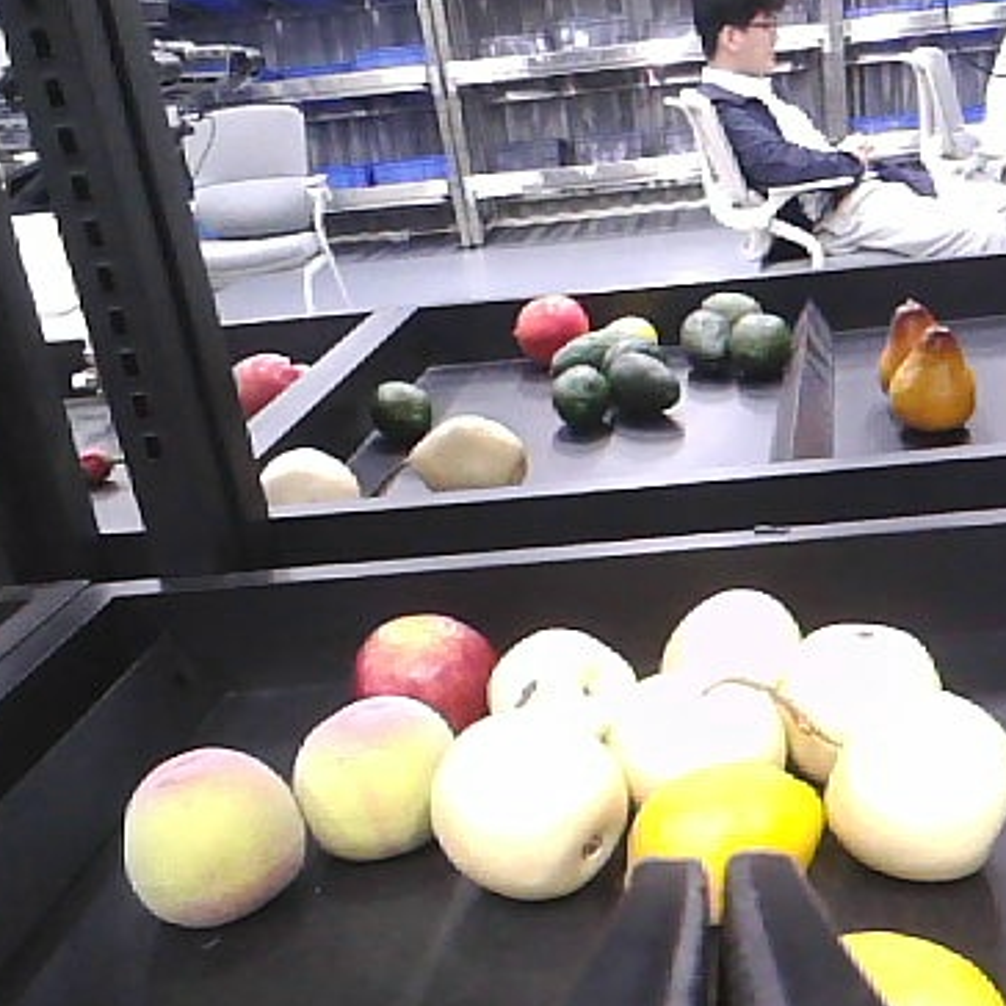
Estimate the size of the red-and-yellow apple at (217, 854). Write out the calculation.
Actual span ~ 7.7 cm
Edges: (180, 756), (241, 917)
Span in the image = sqrt((241 - 180)**2 + (917 - 756)**2) = 172 px
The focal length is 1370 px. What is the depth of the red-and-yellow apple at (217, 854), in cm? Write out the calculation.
Distance from the camera = focal length * actual span / span in the image = 1370 * 7.7 / 172 = 61.3 cm
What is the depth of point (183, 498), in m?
0.830
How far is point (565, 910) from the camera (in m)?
0.602
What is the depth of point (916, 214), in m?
3.070
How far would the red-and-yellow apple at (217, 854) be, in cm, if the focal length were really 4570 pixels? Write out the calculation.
Distance from the camera = focal length * actual span / span in the image = 4570 * 7.7 / 172 = 204.6 cm
